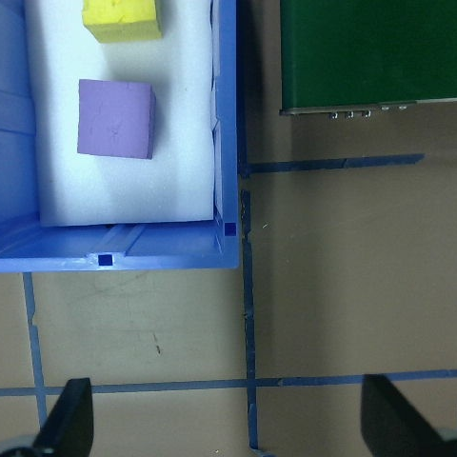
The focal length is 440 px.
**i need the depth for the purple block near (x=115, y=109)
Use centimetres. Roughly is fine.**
37 cm

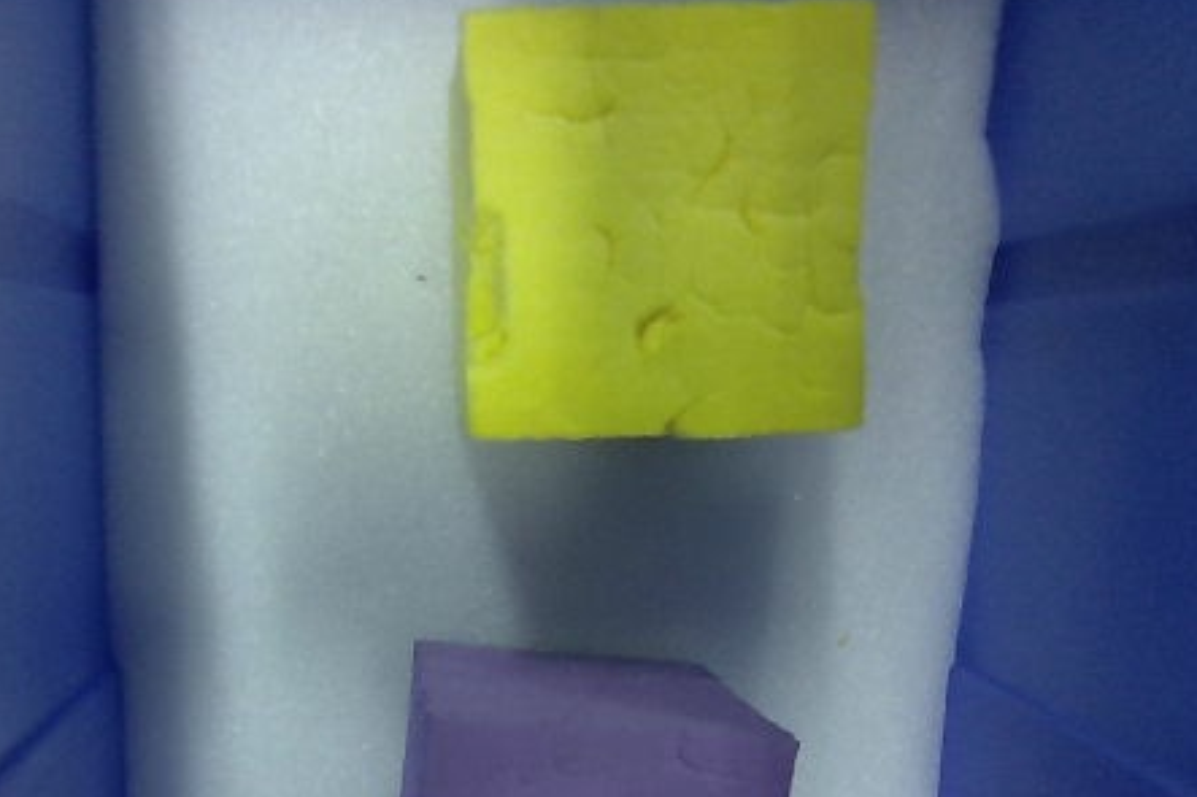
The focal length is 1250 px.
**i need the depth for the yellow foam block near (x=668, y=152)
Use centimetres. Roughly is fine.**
18 cm

